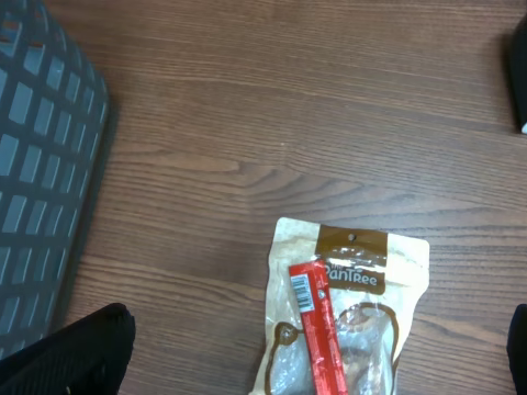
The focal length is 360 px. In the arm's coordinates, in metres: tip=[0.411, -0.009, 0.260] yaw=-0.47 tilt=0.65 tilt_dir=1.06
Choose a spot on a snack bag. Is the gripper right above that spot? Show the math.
Snack bag: pixel (377, 261)
Going straight down, the gripper lands at: (307, 286)
Error right in the picture ≈ 0.066 m
Error up in the picture ≈ 0.024 m
Picture right, in the arm's axes = (cos(yaw), sin(yaw)) = (cos(-0.47), sin(-0.47)) = (0.892, -0.453)
Picture up, in the arm's axes = (-sin(yaw), cos(yaw)) = (0.453, 0.892)
Move = error right × picture right + error up × picture up = 0.066 × (0.892, -0.453) + 0.024 × (0.453, 0.892) = (0.070, -0.008) m
Goal = tip + move = (0.411, -0.009) + (0.070, -0.008) = (0.481, -0.017) m
Distance to move = √(0.070² + (-0.008)²) = 0.070 m
Lined up (within 0.02 m)? 0.070 ≥ 0.02, so no
